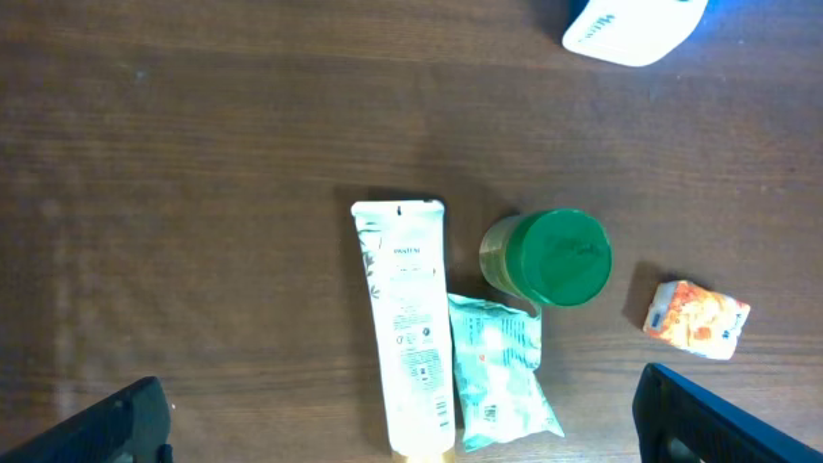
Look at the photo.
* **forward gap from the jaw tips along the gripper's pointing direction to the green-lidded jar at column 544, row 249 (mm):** 188
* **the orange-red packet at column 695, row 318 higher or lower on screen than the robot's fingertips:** higher
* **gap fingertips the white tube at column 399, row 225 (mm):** 250
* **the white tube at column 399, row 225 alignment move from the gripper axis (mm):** right: 7, down: 64
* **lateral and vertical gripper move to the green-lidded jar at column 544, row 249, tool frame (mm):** right: 102, down: 58
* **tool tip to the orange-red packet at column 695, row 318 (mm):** 373
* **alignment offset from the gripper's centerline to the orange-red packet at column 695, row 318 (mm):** right: 255, down: 145
